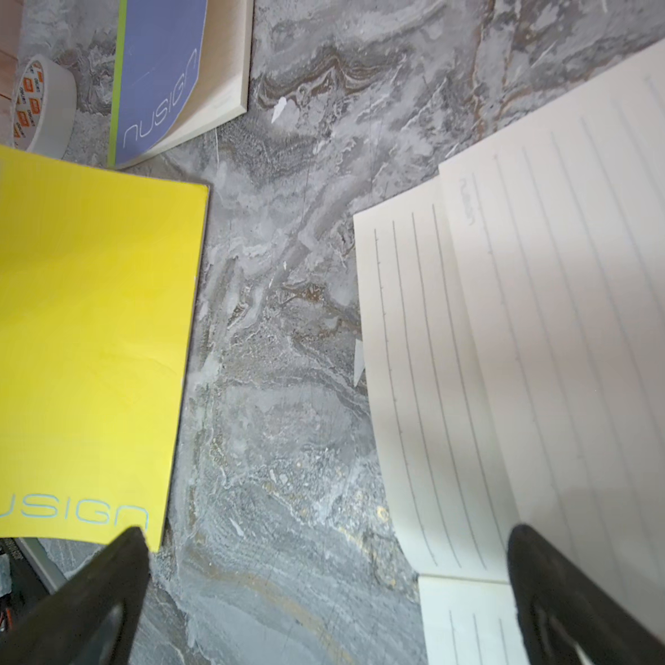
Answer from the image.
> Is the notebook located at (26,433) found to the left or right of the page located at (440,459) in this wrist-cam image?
left
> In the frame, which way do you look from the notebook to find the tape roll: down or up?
up
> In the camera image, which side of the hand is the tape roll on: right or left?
left
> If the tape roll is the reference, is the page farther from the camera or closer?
closer
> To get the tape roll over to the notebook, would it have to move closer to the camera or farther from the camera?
closer
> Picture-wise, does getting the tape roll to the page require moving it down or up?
down
